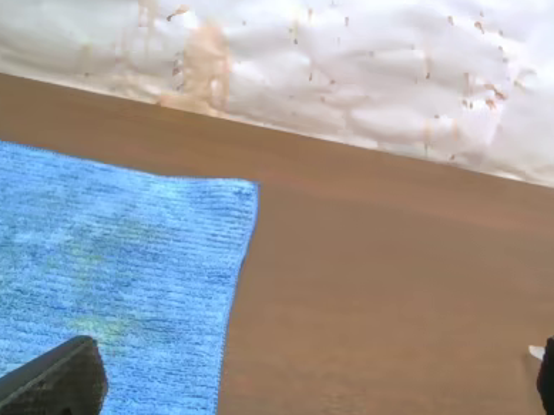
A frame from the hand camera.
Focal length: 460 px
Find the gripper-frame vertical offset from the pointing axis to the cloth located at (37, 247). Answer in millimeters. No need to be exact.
110 down
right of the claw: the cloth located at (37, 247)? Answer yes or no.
No.
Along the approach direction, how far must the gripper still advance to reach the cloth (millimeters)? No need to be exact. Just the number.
198
